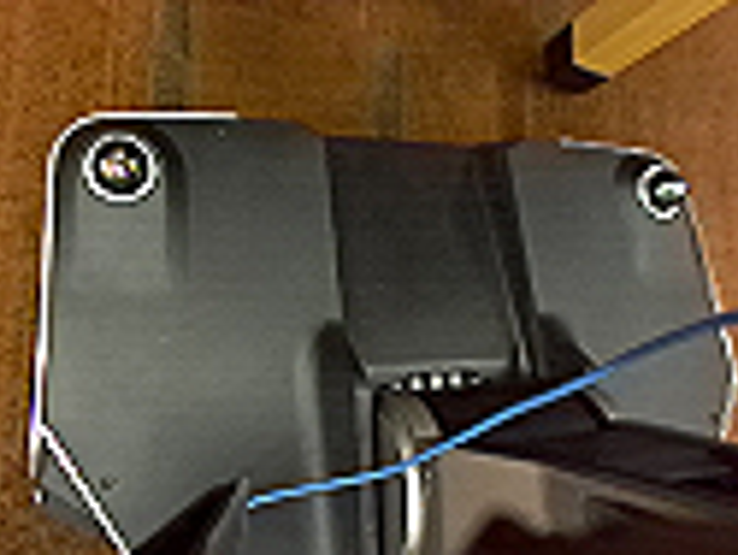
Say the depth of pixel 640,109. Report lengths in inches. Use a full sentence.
The estimated depth of pixel 640,109 from the camera is 39.9 in.

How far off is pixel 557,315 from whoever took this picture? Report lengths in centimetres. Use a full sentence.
Pixel 557,315 sits 51.3 cm from the camera.

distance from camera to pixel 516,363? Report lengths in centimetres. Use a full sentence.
The range from the camera to pixel 516,363 is 51.4 cm.

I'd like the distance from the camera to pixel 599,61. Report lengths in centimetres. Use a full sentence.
The distance from the camera to pixel 599,61 is 87.1 cm.

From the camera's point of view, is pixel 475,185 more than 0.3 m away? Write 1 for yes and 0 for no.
1

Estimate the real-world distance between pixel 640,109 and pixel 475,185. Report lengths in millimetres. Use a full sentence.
From pixel 640,109 to pixel 475,185 it is 624 mm.

